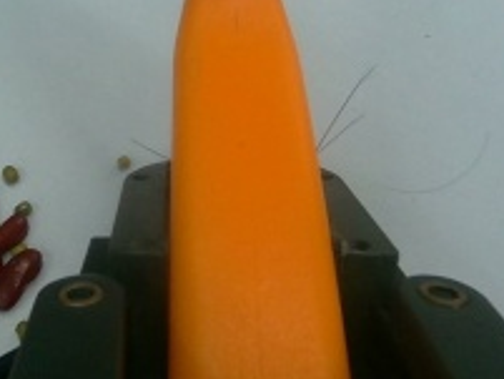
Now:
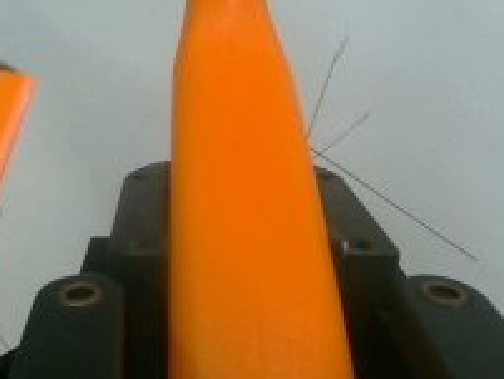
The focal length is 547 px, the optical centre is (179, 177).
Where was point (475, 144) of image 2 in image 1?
[335, 107]
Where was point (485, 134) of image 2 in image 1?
[346, 97]
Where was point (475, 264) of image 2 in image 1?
hidden
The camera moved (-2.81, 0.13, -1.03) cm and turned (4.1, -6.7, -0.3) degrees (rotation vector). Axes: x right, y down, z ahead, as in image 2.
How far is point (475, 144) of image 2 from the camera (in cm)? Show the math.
Same point in image 1: (335, 107)
Lens distortion: small
Corrected for the turn = (335, 107) rotated by (-4.1, 6.7, 0.3) degrees = (406, 145)
Parallax in x = 406 - 475 = -69 px
Pixels from centre = 406 - 179 = 227 px
Depth = (focal length * move right - pixels from centre * move ahead) / parallax = (547 * (-2.81) - 227 * (-1.03)) / (-69) = (-1537.07 - (-233.81)) / (-69) = -1303.26 / (-69) = 18.9 cm
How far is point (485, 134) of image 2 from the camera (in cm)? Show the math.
Same point in image 1: (346, 97)
Lens distortion: small
Corrected for the turn = (346, 97) rotated by (-4.1, 6.7, 0.3) degrees = (418, 135)
Parallax in x = 418 - 485 = -67 px
Pixels from centre = 418 - 179 = 239 px
Depth = (focal length * move right - pixels from centre * move ahead) / parallax = (547 * (-2.81) - 239 * (-1.03)) / (-67) = (-1537.07 - (-246.17)) / (-67) = -1290.9 / (-67) = 19.3 cm
